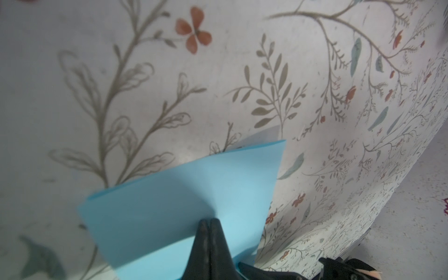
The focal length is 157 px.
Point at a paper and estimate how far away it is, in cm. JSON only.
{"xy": [170, 206], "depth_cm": 7.6}
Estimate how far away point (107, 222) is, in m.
0.065
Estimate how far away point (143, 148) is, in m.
0.060
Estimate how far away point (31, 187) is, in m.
0.049
